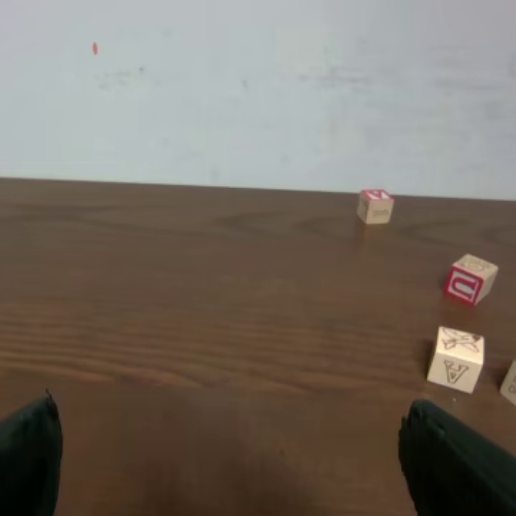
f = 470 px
In a top-to-bottom list of what's in the photo, would the red-faced cube seen at (473, 274) be placed ahead of the pale block seen at (456, 363)?
=> yes
From the camera's view, which way should the gripper move to get away from the red-faced cube seen at (473, 274): right or left?
=> left
